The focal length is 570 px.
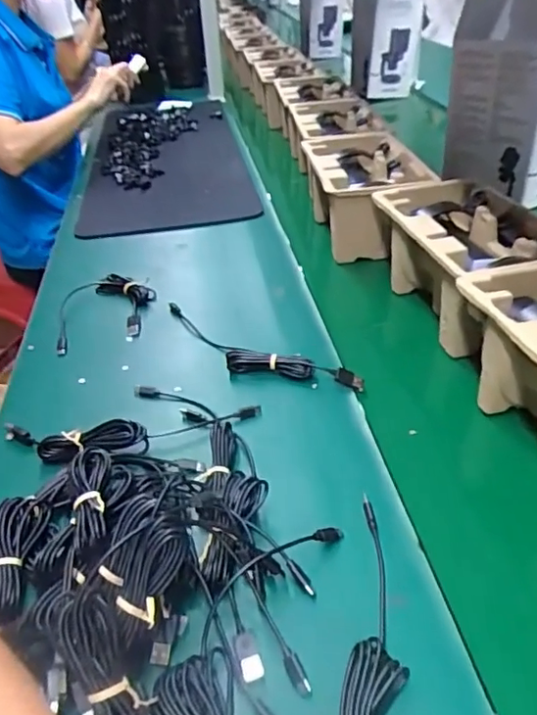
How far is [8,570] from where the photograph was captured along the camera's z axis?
1.284ft

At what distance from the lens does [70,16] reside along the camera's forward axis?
6.013 feet

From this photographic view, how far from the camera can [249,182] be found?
1010 mm

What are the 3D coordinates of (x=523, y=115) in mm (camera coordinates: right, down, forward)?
(366, -348, 817)

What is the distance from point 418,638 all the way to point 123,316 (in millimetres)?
483

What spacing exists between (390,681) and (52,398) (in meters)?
0.403

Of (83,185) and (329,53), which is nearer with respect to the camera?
(83,185)

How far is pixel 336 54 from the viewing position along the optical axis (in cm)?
202.3

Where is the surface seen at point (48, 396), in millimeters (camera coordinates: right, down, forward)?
(-221, 39, 573)

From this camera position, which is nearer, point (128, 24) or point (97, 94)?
point (97, 94)

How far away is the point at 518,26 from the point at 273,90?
1.801 ft

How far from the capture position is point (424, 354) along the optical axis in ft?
2.269

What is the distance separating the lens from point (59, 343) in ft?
2.115

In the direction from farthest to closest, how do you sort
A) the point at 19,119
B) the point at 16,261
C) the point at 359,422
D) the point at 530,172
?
the point at 16,261, the point at 19,119, the point at 530,172, the point at 359,422

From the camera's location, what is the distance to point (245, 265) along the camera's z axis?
2.544ft

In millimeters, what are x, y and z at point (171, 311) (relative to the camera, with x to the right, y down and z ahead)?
(-118, -56, 696)

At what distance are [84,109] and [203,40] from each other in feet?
2.077

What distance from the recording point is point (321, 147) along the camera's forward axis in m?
0.856

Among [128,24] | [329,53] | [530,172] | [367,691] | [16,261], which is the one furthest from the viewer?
[329,53]

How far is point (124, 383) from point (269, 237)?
1.135ft

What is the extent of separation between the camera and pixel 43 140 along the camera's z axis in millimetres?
1043

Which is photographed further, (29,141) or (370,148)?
(29,141)

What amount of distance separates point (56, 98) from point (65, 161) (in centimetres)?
12.0
